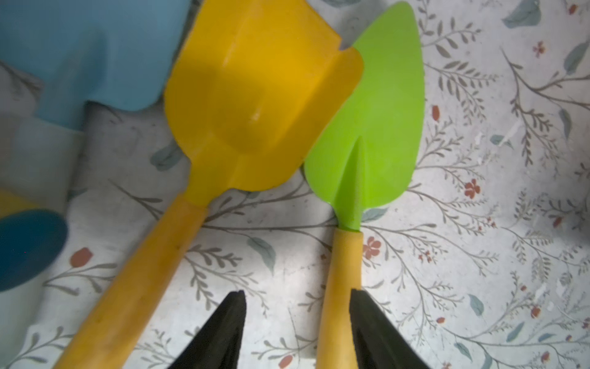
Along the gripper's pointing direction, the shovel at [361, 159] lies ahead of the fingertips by 53 millimeters.
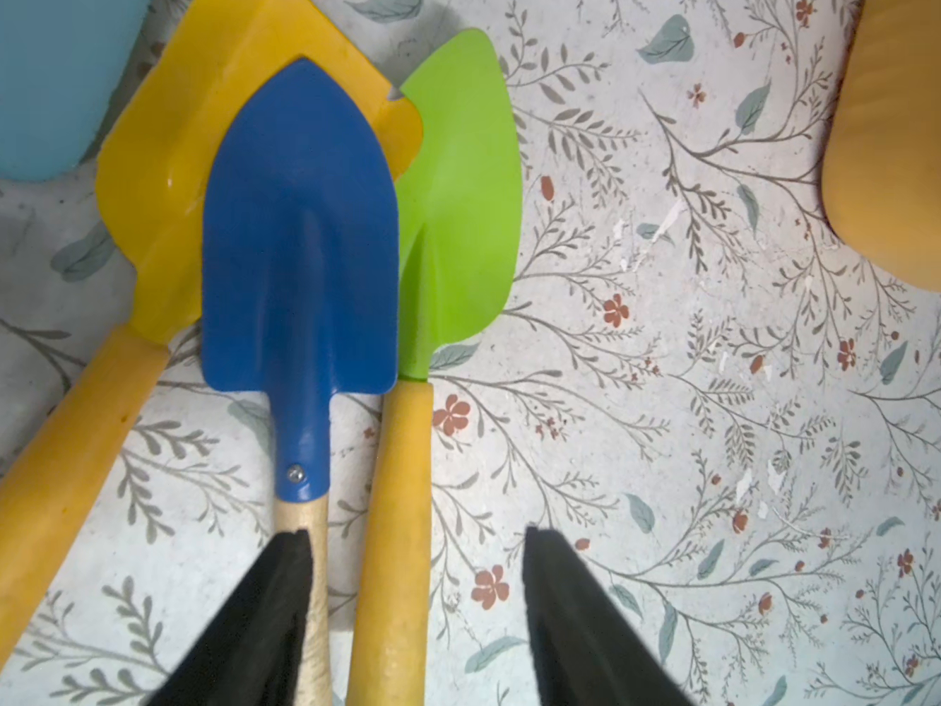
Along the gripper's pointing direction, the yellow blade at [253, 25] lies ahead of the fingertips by 79 millimeters.
